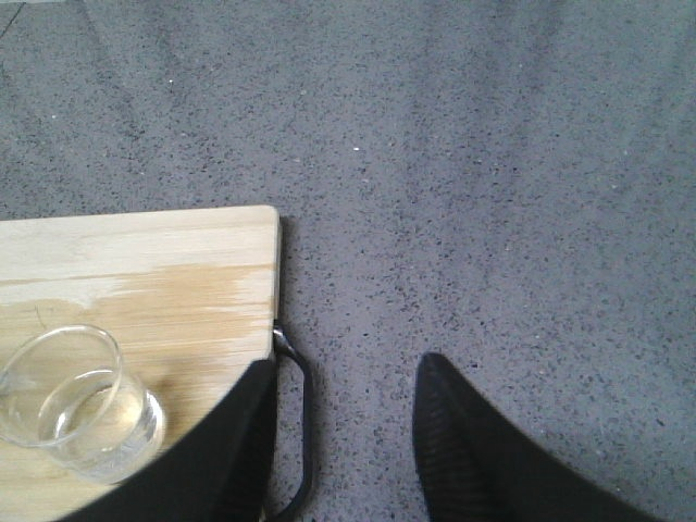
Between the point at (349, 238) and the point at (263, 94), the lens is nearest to the point at (349, 238).
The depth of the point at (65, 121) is 428 millimetres.
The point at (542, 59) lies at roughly 449 millimetres from the camera.
